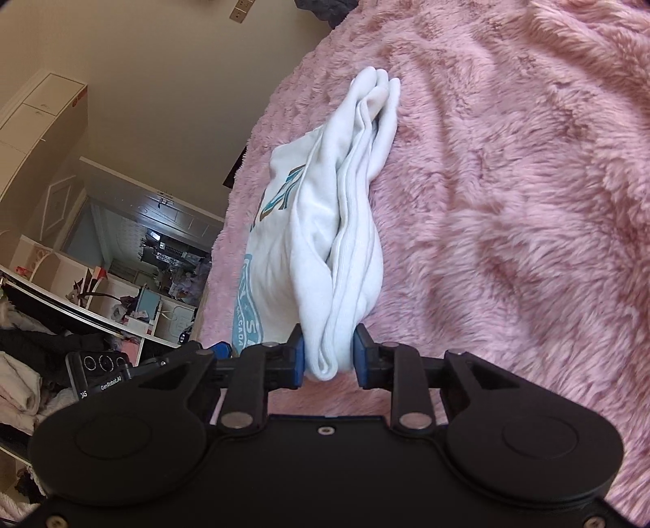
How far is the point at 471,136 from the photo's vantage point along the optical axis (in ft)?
0.508

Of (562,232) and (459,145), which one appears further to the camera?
(459,145)

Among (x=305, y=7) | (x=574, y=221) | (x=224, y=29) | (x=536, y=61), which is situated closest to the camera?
(x=574, y=221)

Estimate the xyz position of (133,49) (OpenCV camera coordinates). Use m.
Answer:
(-1.339, -1.471, 1.375)

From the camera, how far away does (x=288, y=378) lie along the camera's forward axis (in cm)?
9.3

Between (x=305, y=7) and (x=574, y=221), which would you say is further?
(x=305, y=7)

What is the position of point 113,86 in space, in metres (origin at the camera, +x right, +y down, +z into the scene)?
(-1.696, -1.385, 1.641)

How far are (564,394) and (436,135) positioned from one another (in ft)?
0.561

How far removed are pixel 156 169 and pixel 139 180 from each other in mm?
274

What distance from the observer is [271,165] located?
0.405 metres

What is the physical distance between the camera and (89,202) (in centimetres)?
278.0

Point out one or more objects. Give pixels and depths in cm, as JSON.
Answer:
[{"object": "folded white shirt", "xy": [336, 227], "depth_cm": 15.4}]

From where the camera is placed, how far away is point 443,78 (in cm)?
19.2

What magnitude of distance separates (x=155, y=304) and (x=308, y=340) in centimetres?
218.7

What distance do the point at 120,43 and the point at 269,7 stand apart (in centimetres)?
113.9

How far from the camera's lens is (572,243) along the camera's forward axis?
0.092 m

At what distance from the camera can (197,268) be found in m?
5.058

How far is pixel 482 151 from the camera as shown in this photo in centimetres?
14.6
